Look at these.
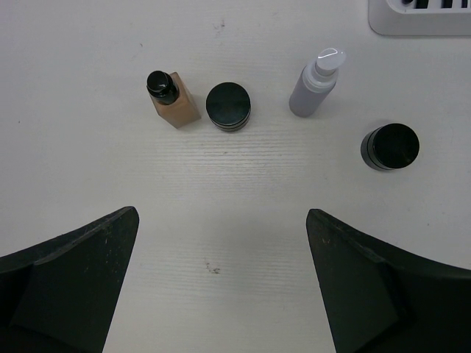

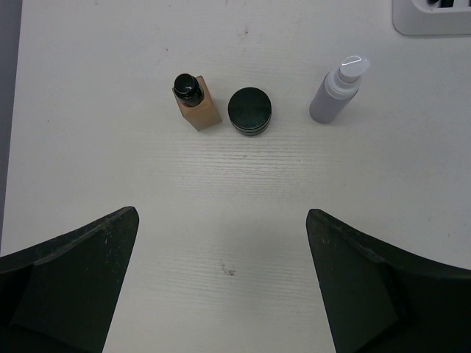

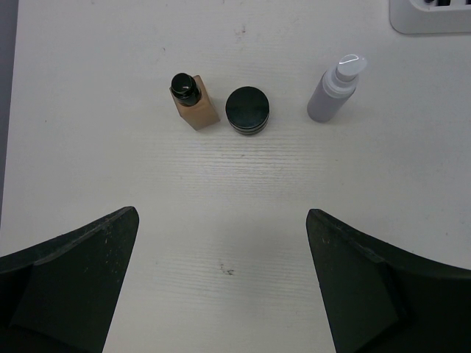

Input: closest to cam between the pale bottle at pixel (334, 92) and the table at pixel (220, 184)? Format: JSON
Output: {"answer": "pale bottle"}
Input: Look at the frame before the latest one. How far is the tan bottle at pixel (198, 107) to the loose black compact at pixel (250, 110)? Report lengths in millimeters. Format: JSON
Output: {"answer_mm": 55}
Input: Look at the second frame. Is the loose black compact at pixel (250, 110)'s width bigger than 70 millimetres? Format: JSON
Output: {"answer": false}
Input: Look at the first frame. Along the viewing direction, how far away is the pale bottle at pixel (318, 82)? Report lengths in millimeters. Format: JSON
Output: {"answer_mm": 228}
